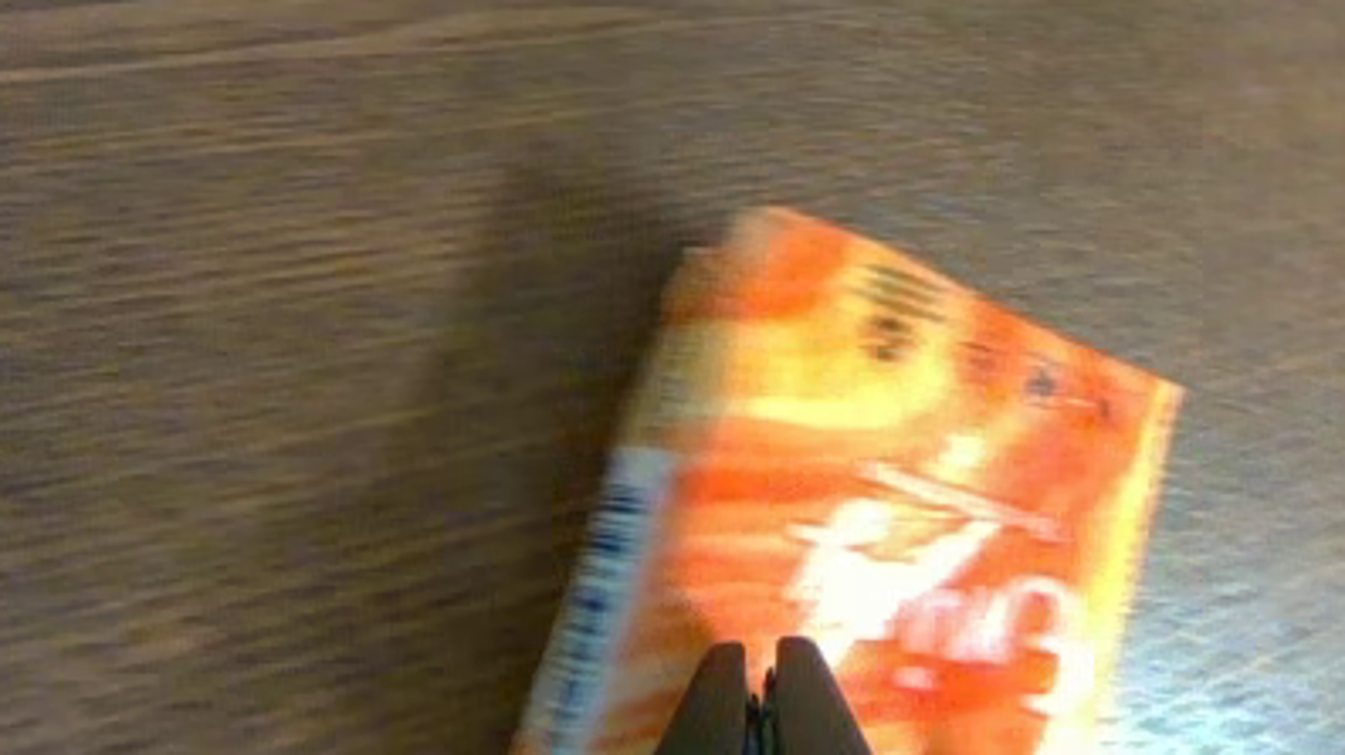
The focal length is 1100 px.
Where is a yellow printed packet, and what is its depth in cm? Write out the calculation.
Location: (885, 475)
Opposite edges: (584, 548), (1091, 720)
Apparent size = sqrt((1091 - 584)^2 + (720 - 548)^2) = 535 px
Real size ≈ 5.6 cm
Depth = focal length * real size / apparent size = 1100 * 5.6 / 535 = 11.5 cm
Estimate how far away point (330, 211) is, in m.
0.116
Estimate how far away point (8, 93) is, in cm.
10.5
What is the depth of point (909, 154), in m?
0.146
